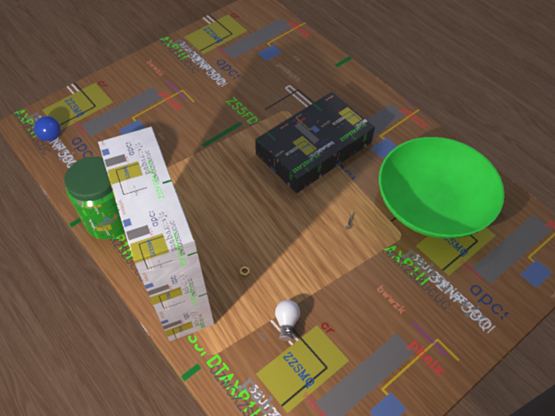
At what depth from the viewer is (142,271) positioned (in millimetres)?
570

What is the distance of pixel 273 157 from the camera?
2.841ft

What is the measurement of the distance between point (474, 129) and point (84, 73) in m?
1.499

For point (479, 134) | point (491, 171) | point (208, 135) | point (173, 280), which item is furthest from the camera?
point (479, 134)

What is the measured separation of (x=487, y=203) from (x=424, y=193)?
9.2 centimetres

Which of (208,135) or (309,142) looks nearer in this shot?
(309,142)

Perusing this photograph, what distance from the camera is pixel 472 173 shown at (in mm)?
872

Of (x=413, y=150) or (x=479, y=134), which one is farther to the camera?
(x=479, y=134)

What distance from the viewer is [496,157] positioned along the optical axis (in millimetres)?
1963

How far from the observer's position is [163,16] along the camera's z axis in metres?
2.383

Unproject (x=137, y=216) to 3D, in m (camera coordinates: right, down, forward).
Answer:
(-0.146, 0.009, 0.578)

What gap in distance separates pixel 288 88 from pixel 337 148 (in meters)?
0.190

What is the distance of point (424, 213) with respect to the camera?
2.782 feet

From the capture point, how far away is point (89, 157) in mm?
764

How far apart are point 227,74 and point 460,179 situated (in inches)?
17.74

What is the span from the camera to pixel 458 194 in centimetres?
86.8

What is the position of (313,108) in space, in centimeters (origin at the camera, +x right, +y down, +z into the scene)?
(6.0, -16.4, 92.0)
